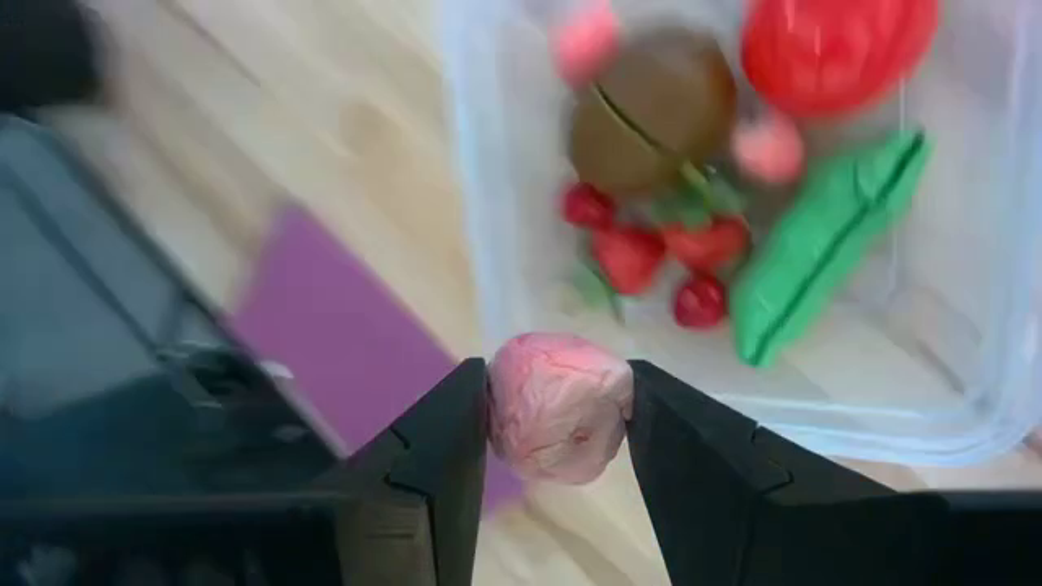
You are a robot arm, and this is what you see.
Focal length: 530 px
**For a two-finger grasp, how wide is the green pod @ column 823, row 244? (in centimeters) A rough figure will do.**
3 centimeters

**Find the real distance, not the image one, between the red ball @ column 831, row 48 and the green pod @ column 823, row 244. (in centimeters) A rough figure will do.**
6 centimeters

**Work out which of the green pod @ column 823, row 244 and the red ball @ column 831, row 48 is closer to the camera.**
the red ball

